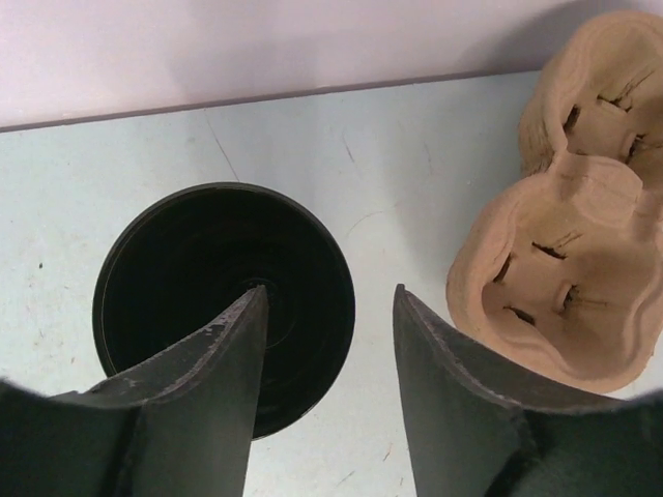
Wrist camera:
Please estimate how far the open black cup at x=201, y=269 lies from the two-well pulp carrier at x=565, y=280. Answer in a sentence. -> A string stretched from the open black cup at x=201, y=269 to the two-well pulp carrier at x=565, y=280 would measure 218 mm.
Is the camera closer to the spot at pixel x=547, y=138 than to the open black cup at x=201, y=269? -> no
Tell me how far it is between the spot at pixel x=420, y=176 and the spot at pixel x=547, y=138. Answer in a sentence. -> Between the spot at pixel x=420, y=176 and the spot at pixel x=547, y=138, the distance is 90 mm.
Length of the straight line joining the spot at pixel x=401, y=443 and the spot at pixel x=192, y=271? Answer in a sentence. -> A string stretched from the spot at pixel x=401, y=443 to the spot at pixel x=192, y=271 would measure 188 mm.
